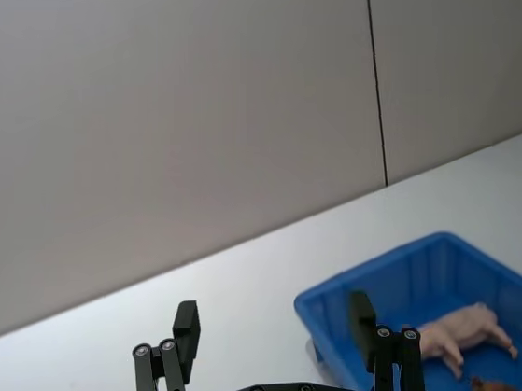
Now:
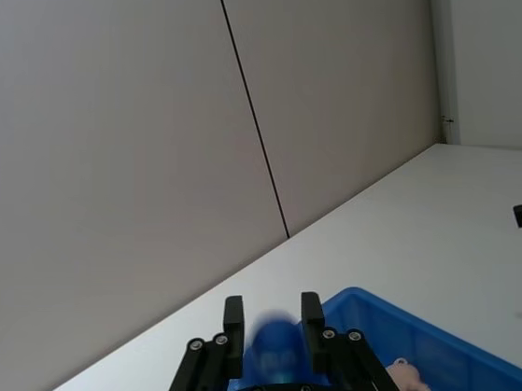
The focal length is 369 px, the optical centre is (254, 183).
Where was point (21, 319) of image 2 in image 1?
[153, 207]
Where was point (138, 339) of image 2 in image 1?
[238, 245]
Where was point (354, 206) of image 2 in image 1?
[462, 166]
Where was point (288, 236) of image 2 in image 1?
[386, 183]
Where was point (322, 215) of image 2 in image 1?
[426, 169]
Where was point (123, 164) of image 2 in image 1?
[247, 91]
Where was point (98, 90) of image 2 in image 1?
[235, 19]
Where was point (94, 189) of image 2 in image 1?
[221, 110]
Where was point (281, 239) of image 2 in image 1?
[378, 185]
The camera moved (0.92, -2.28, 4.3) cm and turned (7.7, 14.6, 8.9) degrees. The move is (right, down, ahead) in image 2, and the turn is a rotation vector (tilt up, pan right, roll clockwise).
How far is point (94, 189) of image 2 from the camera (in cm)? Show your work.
In image 1: (221, 110)
Lens distortion: small
Corrected for the turn = (221, 110) rotated by (-7.7, -14.6, -8.9) degrees = (116, 171)
Disparity in x = 116 − 94 = 22 px
Pixels from centre = 116 − 254 = -138 px
Depth = (focal length × move right − pixels from centre × move ahead) / disparity = (369 × 0.92 − (-138) × 4.3) / 22 = (339.48 − (-593.4)) / 22 = 932.88 / 22 = 42.4 cm
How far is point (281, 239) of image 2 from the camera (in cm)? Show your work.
In image 1: (378, 185)
Lens distortion: small
Corrected for the turn = (378, 185) rotated by (-7.7, -14.6, -8.9) degrees = (283, 222)
Disparity in y = 222 − 239 = -17 px
Pixels from centre = 222 − 183 = 39 px
Depth = (focal length × move down − pixels from centre × move ahead) / disparity = (369 × (-2.28) − 39 × 4.3) / (-17) = (-841.32 − 167.7) / (-17) = -1009.02 / (-17) = 59.4 cm
